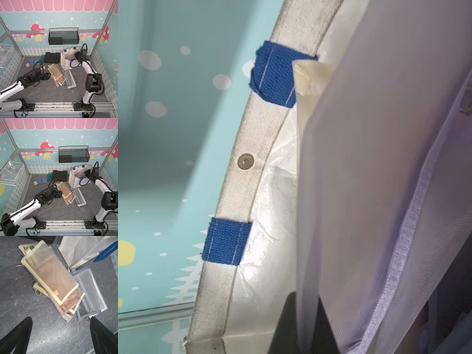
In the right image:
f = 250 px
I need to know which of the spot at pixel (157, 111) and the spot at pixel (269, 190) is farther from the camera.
The spot at pixel (157, 111)
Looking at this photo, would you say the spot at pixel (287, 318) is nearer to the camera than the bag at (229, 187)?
Yes
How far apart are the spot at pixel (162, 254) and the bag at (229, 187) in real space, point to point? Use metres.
0.443 m
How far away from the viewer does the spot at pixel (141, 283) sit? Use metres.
0.649 m
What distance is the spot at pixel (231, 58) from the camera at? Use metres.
0.273 m
